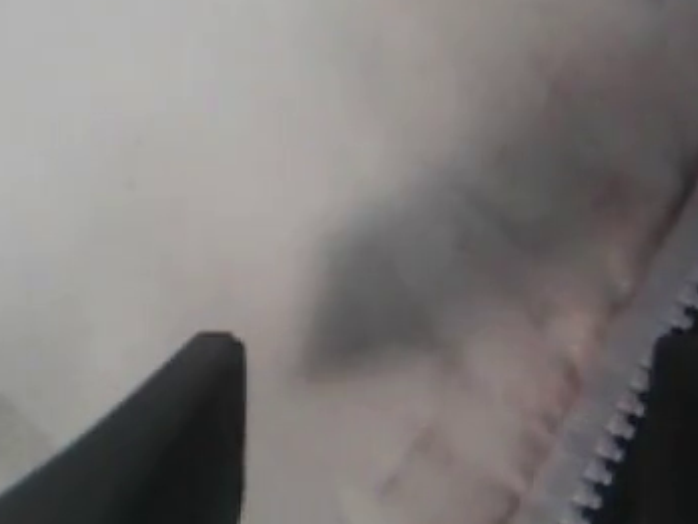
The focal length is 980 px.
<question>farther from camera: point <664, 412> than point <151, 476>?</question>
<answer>yes</answer>
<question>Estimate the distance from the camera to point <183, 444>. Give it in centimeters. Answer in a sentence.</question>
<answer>The distance from the camera to point <183, 444> is 9.5 cm.</answer>
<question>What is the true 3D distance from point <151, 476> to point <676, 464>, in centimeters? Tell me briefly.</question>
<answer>Straight-line distance, point <151, 476> to point <676, 464>: 5.4 cm.</answer>
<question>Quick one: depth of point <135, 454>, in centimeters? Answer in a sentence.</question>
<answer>Looking through the camera, point <135, 454> is about 9.0 cm away.</answer>
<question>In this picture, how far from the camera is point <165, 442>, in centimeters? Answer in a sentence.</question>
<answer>The estimated depth of point <165, 442> from the camera is 9.2 cm.</answer>
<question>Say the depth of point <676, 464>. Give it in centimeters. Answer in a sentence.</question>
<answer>The scene depth at point <676, 464> is 10.6 cm.</answer>
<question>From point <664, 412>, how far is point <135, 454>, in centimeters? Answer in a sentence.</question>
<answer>Going straight from point <664, 412> to point <135, 454> covers 5.7 cm.</answer>
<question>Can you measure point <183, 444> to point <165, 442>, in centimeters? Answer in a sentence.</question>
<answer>From point <183, 444> to point <165, 442> it is 0.3 cm.</answer>
